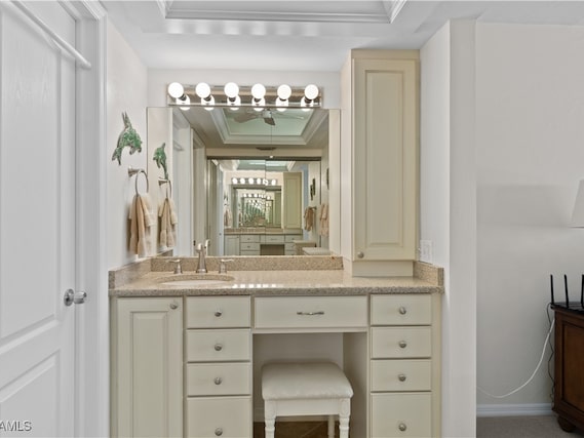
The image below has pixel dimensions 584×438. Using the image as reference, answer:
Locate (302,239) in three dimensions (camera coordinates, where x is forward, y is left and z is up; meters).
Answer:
(3.02, -0.07, -0.14)

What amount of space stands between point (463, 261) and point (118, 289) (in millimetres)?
1672

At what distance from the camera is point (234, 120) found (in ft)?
9.60

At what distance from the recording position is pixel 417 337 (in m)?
2.29

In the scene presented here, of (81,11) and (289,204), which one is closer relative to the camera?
(81,11)

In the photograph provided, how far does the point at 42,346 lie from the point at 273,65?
198 centimetres

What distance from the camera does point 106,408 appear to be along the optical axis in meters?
2.11

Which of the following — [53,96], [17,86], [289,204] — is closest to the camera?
[17,86]

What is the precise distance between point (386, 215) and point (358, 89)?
0.73 meters

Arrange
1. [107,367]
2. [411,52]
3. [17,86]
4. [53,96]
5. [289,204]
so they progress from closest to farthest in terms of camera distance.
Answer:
[17,86]
[53,96]
[107,367]
[411,52]
[289,204]

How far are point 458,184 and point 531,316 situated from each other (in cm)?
125

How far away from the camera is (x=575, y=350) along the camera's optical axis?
8.36 feet

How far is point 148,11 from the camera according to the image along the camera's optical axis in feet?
6.70

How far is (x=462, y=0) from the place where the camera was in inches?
78.6

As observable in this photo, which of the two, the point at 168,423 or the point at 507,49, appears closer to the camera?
the point at 168,423

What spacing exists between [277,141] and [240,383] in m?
1.54

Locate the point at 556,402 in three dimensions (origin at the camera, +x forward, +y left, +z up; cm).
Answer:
(269, -156, -108)

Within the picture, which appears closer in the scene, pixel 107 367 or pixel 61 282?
pixel 61 282

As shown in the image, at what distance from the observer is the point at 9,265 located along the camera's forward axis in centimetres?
141

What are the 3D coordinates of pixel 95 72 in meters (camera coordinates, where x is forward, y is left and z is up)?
(1.97, 0.85, 0.64)

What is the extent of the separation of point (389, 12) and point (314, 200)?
127 cm

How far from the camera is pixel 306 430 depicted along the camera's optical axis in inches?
108

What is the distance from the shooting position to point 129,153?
2442mm
